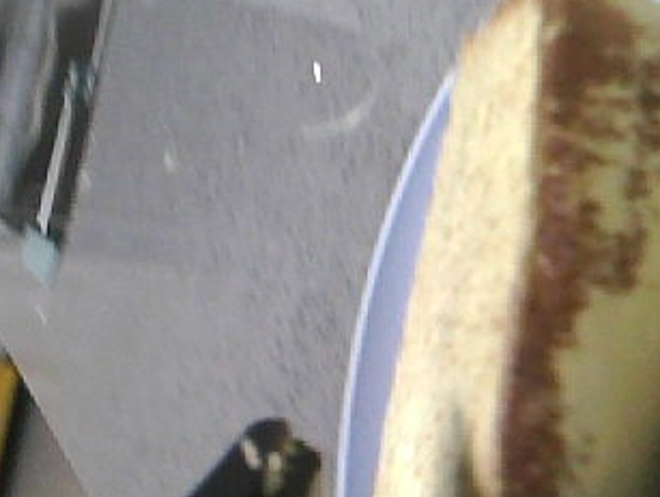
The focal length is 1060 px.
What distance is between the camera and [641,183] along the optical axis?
100 mm

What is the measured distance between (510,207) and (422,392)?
3.5 centimetres

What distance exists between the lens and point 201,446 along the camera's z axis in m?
0.495

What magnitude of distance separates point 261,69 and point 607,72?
1.398 ft

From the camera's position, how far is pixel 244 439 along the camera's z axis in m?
0.108

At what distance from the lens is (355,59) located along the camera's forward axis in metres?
0.415

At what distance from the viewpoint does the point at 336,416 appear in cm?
37.1

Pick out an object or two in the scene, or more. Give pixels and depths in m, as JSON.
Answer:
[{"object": "crust", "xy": [553, 358], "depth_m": 0.098}]

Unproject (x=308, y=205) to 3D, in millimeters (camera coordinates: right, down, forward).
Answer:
(-9, -18, 432)

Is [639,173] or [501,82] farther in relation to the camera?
[501,82]

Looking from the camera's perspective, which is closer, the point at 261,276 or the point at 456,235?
the point at 456,235

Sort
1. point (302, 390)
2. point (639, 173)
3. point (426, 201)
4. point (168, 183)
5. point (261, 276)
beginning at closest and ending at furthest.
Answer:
point (639, 173)
point (426, 201)
point (302, 390)
point (261, 276)
point (168, 183)

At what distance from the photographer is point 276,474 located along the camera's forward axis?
101mm

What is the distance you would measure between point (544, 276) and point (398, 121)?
27.2 centimetres

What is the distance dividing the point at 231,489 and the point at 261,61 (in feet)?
1.444

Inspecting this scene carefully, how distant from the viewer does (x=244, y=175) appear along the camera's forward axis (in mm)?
514

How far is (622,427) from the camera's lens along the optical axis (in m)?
0.097

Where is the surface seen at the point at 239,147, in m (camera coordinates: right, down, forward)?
(-0.044, -0.050, 0.529)
